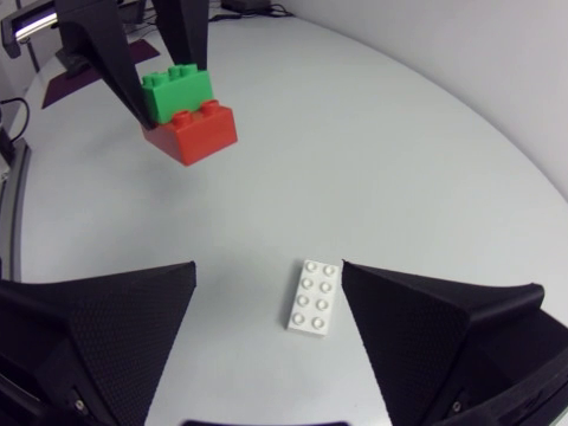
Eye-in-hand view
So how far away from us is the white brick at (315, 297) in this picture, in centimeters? I'd estimate 21.6 centimeters.
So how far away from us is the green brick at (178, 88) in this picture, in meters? About 0.113 meters from the camera.
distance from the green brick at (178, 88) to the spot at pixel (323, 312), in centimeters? They're about 19.0 centimeters apart.
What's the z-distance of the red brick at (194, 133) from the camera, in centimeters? It's about 11.4 centimeters away.
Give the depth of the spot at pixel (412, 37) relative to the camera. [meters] 0.526 meters or so.
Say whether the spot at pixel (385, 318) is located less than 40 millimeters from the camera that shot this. No
